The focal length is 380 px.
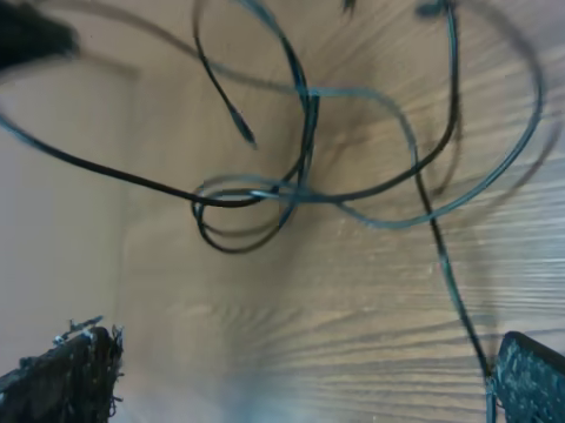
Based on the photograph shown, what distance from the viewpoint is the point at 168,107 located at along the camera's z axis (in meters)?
0.768

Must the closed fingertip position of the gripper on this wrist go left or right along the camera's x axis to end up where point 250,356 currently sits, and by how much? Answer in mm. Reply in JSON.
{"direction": "left", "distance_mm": 43}

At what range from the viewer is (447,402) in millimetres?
245

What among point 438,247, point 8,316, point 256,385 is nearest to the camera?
point 438,247

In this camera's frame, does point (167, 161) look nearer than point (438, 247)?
No

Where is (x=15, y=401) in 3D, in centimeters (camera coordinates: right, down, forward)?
(-4.5, 3.2, 6.8)

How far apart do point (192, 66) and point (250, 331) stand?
1.582 ft

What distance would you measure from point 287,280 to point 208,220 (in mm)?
208

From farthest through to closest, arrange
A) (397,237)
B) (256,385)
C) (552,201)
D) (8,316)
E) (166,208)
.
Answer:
(8,316), (166,208), (256,385), (397,237), (552,201)

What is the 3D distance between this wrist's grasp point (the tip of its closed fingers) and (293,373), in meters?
0.307

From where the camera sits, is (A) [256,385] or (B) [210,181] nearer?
(A) [256,385]

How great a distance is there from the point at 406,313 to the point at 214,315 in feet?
1.007

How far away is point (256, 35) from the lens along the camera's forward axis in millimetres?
518

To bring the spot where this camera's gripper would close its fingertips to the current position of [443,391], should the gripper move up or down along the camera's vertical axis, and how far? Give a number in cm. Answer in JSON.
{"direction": "down", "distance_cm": 8.8}

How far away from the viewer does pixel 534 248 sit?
0.213m

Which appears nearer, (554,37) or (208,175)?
(554,37)

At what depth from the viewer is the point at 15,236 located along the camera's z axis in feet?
2.674

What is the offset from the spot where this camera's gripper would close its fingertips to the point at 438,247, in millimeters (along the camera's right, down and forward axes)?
(104, -9, 170)

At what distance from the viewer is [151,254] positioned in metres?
0.743

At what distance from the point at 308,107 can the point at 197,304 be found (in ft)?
1.083

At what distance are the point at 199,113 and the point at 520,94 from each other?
0.508 meters

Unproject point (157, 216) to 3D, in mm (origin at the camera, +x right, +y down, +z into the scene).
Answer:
(-235, 10, 744)

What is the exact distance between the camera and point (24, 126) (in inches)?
33.83

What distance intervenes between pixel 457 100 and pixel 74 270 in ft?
2.792

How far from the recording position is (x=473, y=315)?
0.238m

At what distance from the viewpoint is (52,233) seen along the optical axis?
2.790 feet

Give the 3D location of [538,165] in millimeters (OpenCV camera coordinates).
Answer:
(154, -28, 216)
